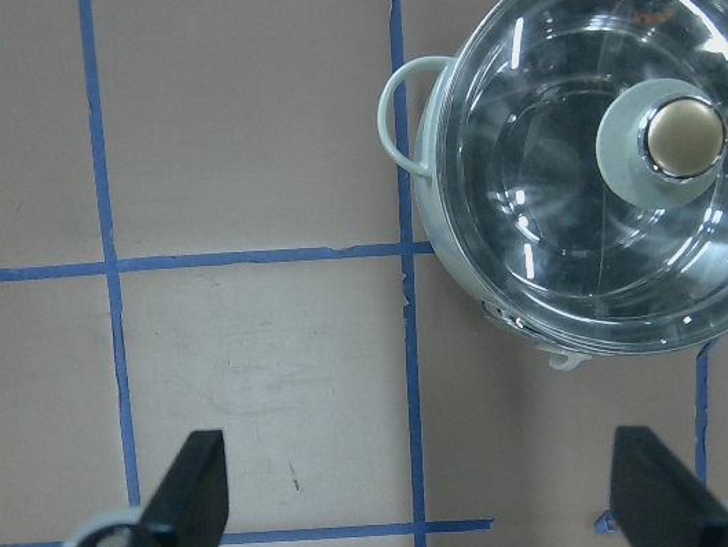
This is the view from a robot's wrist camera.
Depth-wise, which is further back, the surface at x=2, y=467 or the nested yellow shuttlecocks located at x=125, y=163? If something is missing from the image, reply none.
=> none
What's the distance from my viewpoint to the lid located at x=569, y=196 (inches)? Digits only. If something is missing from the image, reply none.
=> 17
